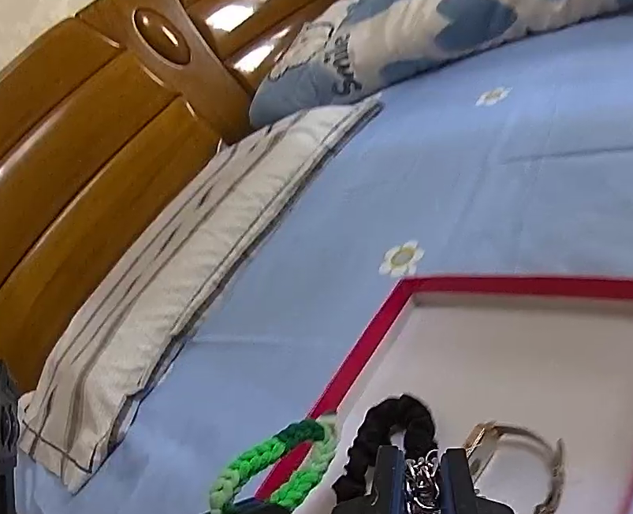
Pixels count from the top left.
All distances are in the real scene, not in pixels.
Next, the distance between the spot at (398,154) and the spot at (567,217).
31.4 cm
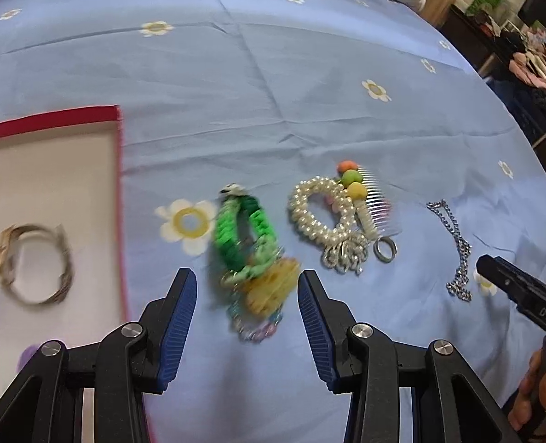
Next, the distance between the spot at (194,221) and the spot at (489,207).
41.0 cm
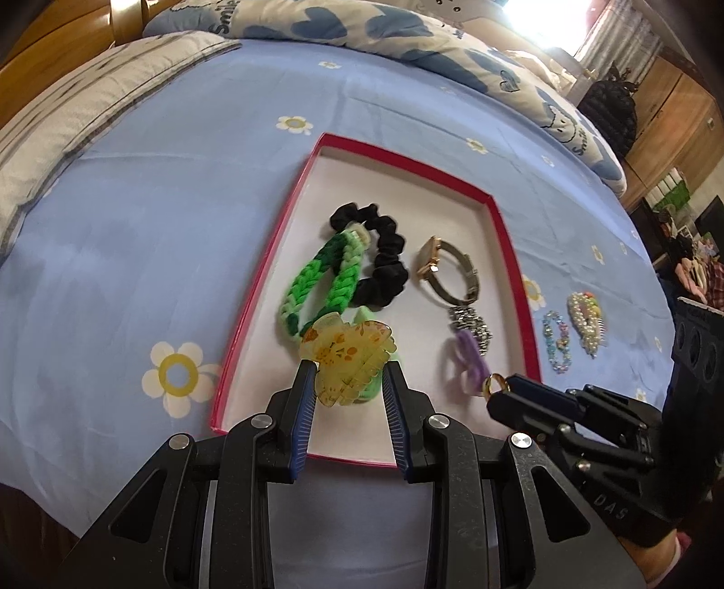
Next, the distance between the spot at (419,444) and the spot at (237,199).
22.3 cm
